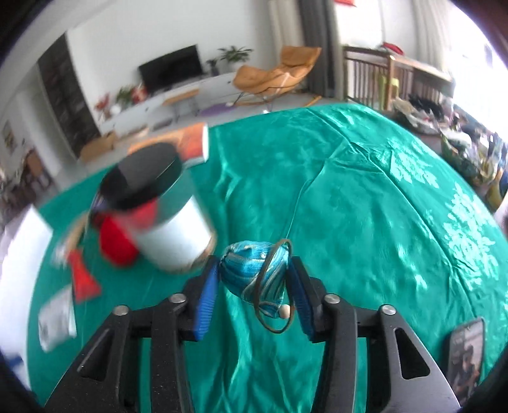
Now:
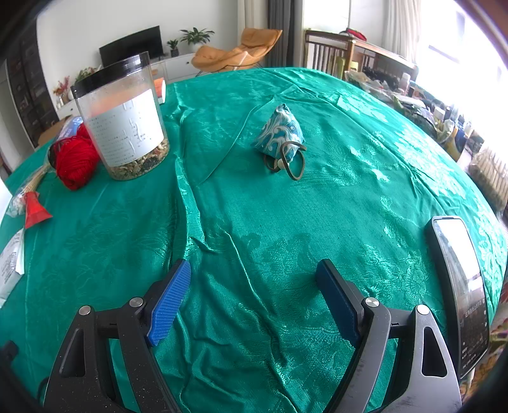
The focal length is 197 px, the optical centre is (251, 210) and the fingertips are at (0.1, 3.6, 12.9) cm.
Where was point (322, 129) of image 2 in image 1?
[374, 218]
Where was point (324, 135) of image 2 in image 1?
[375, 230]
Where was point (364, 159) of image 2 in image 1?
[409, 262]
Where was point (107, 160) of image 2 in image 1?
[153, 258]
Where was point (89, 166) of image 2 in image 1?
[134, 251]
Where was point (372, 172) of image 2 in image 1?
[414, 280]
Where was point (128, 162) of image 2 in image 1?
[175, 265]
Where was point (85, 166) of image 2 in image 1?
[130, 250]
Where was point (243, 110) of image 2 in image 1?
[293, 188]
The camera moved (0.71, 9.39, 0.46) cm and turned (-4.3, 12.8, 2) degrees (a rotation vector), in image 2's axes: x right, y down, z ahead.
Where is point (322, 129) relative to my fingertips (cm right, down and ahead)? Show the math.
Match in image 1: (374, 218)
Lens distortion: too large to triangulate
Estimated depth ≈ 22.7 cm
Right of the camera ≈ 9.2 cm
Down from the camera ≈ -10.5 cm
From the fingertips = (right, down, depth) - fingertips = (9.2, -10.5, 22.7) - (0.1, 3.6, 12.9) = (9.1, -14.1, 9.8) cm
If I closed now, would that point be between the fingertips? no
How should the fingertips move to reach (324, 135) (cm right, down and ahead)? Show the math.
Match in image 1: (375, 230)
Lens distortion: too large to triangulate
Estimated depth ≈ 21.7 cm
Right of the camera ≈ 9.0 cm
Down from the camera ≈ -9.1 cm
From the fingertips = (right, down, depth) - fingertips = (9.0, -9.1, 21.7) - (0.1, 3.6, 12.9) = (8.9, -12.7, 8.8) cm
If I closed now, would that point be between the fingertips? no
